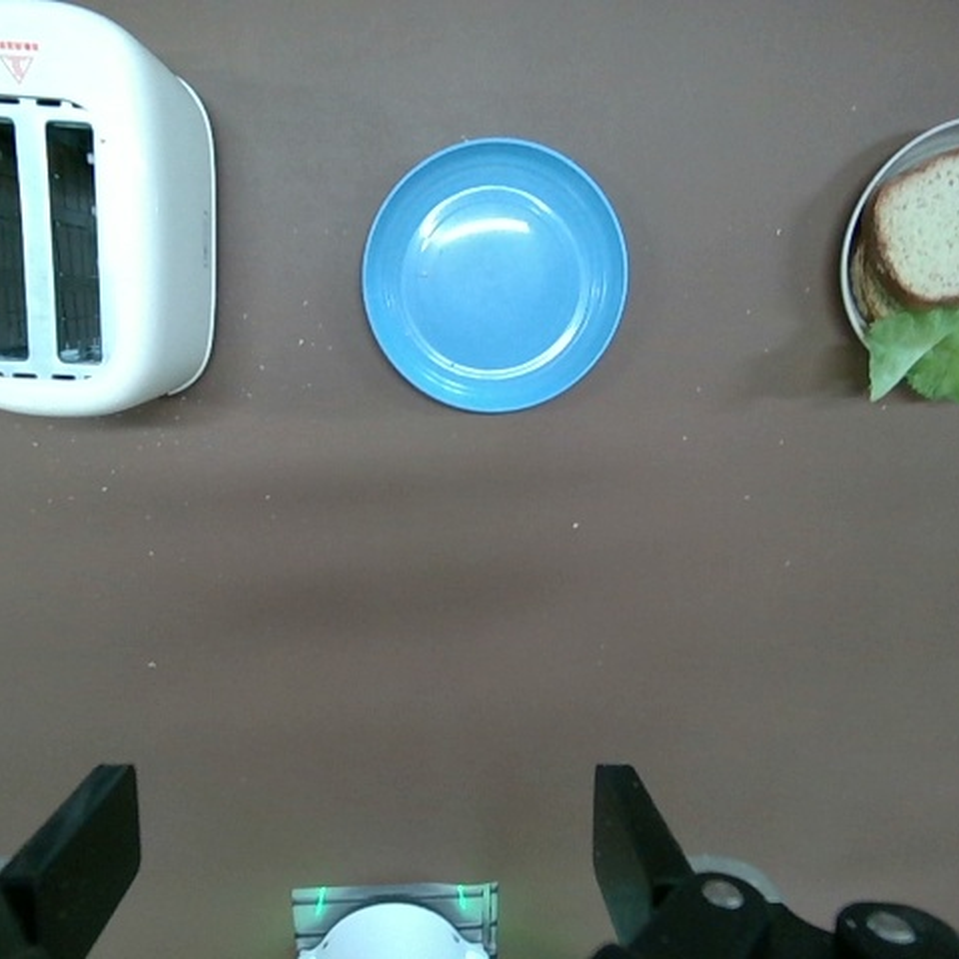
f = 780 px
Suppose the fingers open to 0.4 m. Is the blue plate at [496, 274] narrow enough to slip between them? Return a boolean.
=> True
Locate the white toaster first; is the blue plate at [496, 274] on its left or right side in the image?
=> right
